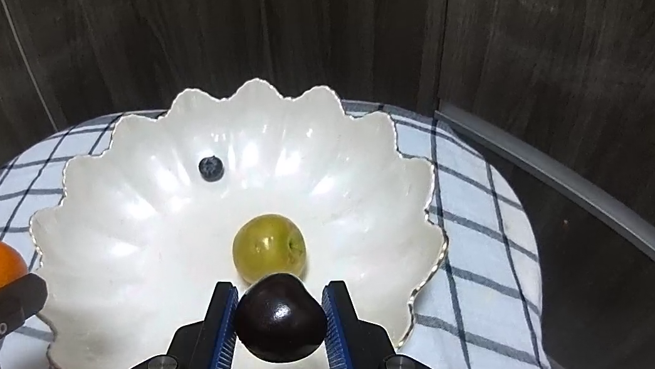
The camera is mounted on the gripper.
- the dark plum at pixel (x=279, y=326) to the green grape at pixel (x=269, y=248) dist (cm): 13.3
- lens-to-green grape distance (cm): 23.6
- breadth of the dark plum (cm): 2.5
